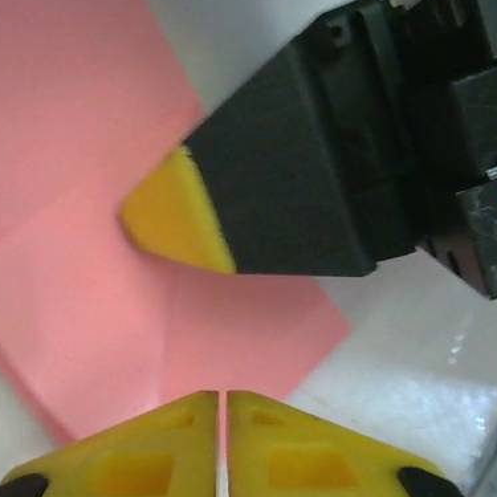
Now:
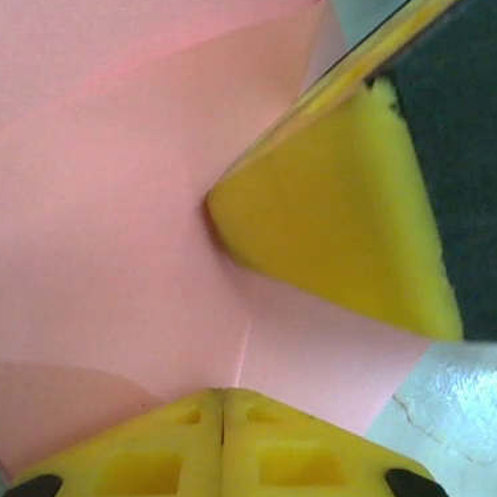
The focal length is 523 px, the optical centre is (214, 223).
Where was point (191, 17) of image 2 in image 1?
[131, 139]
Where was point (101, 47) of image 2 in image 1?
[80, 159]
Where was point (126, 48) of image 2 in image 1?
[94, 159]
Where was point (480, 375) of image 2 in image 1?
[364, 361]
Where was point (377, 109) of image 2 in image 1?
[195, 194]
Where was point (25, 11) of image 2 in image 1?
[41, 146]
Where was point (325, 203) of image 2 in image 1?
[185, 238]
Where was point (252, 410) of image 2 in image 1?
on the gripper
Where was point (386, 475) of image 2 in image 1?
on the gripper
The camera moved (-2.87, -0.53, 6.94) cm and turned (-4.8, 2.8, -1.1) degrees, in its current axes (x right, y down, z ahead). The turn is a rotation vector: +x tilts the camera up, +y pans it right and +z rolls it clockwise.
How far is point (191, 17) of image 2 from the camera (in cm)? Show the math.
In image 1: (131, 139)
Lens distortion: small
Without the rotation = (131, 139) rotated by (4.8, -2.8, 1.1) degrees = (105, 90)
Shift in x = 105 - 191 = -86 px
Pixels from centre = 105 - 214 = -109 px
Depth = (focal length · move right - pixels from centre · move ahead) / shift = (523 · (-2.87) - (-109) · 6.94) / (-86) = (-1501.01 - (-756.46)) / (-86) = -744.55 / (-86) = 8.7 cm
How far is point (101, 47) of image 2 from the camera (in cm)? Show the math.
In image 1: (80, 159)
Lens distortion: small
Without the rotation = (80, 159) rotated by (4.8, -2.8, 1.1) degrees = (52, 110)
Shift in y = 110 - 47 = 63 px
Pixels from centre = 110 - 223 = -113 px
Depth = (focal length · move down - pixels from centre · move ahead) / shift = (523 · (-0.53) - (-113) · 6.94) / 63 = (-277.19 - (-784.22)) / 63 = 507.03 / 63 = 8.0 cm
